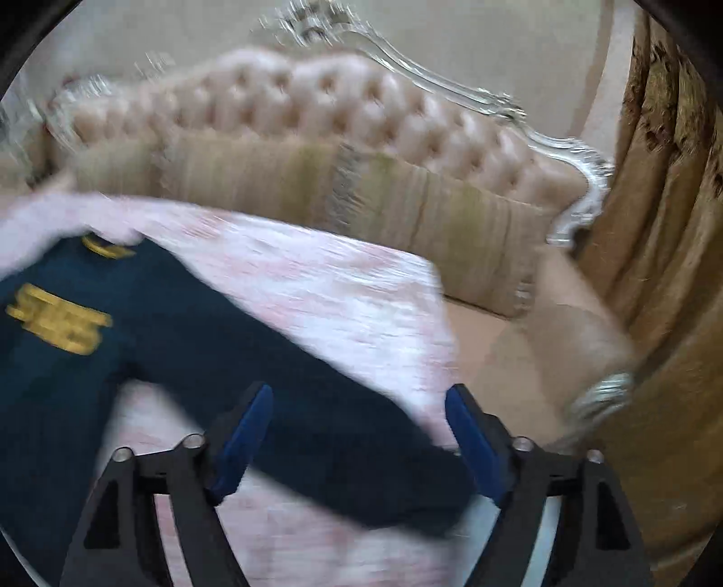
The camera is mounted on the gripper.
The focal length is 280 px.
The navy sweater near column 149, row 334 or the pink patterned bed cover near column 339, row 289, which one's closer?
navy sweater

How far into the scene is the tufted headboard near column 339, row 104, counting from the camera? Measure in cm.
59

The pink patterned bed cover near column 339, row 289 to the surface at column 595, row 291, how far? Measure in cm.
79

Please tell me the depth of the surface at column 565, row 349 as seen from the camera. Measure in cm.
53

